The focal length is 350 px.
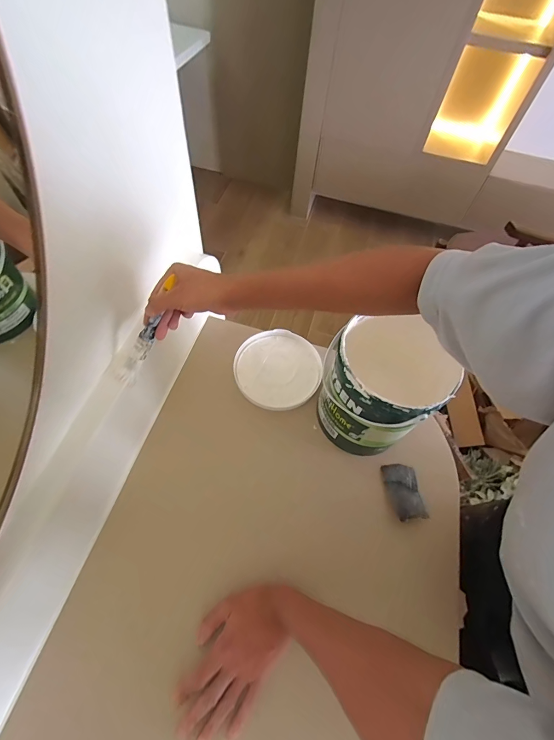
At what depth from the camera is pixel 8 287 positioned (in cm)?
63.9

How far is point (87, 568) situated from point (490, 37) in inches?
86.73

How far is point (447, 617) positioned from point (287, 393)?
0.43m

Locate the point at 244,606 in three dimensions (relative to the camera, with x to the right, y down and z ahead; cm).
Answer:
(-4.3, 31.6, 46.5)

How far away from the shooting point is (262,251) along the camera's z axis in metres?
2.18

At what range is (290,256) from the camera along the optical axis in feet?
7.22

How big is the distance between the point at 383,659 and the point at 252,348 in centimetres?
52.0

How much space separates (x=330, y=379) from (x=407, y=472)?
0.23m

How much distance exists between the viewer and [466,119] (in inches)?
70.89

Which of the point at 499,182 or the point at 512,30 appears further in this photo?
the point at 499,182

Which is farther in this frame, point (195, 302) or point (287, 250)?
point (287, 250)

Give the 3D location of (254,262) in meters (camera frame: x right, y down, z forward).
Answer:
(-0.140, -0.670, 2.177)

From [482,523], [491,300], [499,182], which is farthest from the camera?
[499,182]

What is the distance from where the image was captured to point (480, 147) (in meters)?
1.87

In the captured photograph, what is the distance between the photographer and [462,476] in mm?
1083

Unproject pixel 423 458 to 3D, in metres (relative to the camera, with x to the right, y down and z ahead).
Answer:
(0.271, 0.163, 0.643)

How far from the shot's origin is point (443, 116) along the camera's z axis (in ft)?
5.90

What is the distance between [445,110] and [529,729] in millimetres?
2280

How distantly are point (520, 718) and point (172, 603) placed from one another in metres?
0.64

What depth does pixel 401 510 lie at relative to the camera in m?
0.56

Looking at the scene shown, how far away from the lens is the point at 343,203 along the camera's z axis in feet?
7.68

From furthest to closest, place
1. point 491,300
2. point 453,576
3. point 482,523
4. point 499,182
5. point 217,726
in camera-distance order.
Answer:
point 499,182 > point 482,523 > point 453,576 > point 217,726 > point 491,300
